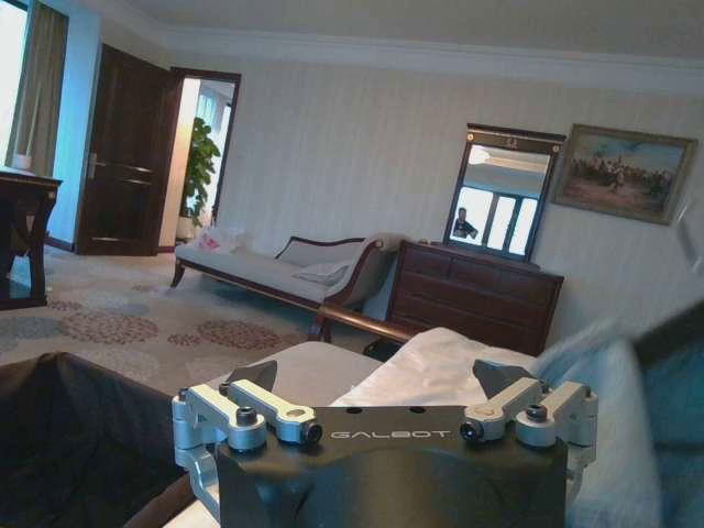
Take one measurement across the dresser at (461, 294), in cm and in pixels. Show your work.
True size ≈ 149.8 cm
Edge pixels: (394, 280), (552, 314)
Size in the image = √((552 - 394)² + (314 - 280)²) = 162 px
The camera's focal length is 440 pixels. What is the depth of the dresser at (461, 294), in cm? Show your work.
Distance = focal length × true size / size in the image = 440 × 149.8 / 162 = 406.9 cm
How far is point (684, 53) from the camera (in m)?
3.88
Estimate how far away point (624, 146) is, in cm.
421.0
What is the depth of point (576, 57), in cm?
428.1
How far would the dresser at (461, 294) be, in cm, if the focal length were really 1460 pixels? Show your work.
Distance = focal length × true size / size in the image = 1460 × 149.8 / 162 = 1350.0 cm
